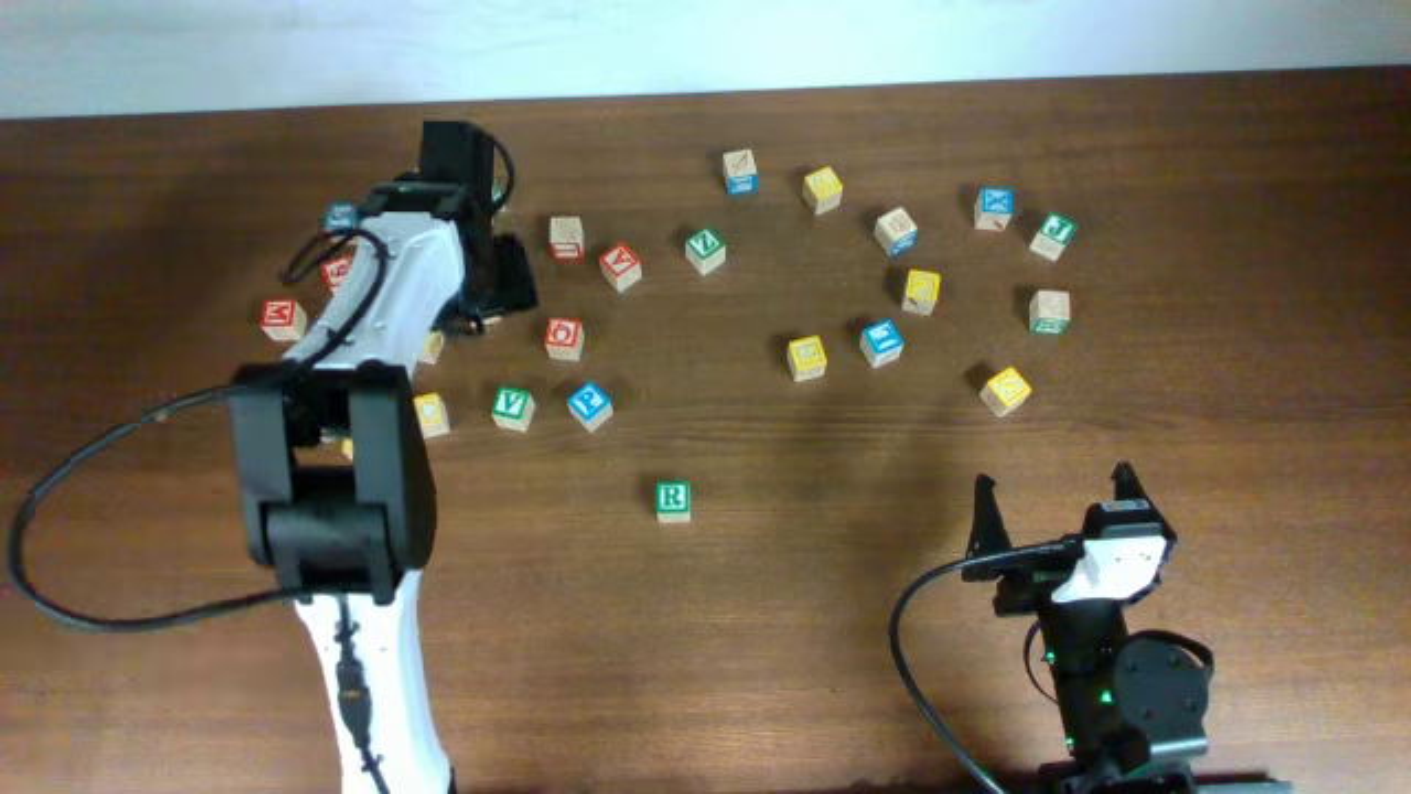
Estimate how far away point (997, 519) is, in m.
0.73
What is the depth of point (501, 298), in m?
0.90
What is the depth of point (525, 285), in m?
0.90
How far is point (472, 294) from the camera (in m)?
0.85
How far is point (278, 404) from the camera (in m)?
0.55
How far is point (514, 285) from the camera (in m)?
0.90
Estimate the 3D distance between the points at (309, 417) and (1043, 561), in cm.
49.3
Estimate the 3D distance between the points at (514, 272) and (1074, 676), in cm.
56.3
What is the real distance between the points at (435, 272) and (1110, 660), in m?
0.50
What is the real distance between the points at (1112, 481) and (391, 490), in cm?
52.7
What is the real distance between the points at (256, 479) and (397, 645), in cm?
13.5
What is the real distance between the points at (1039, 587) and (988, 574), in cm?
4.2
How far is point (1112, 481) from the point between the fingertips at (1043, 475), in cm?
5.0
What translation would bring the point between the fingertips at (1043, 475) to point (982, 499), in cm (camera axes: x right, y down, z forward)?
-5.2, 1.7, -1.8
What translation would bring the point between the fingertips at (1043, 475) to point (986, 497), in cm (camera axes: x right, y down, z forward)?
-5.2, 1.4, -2.7
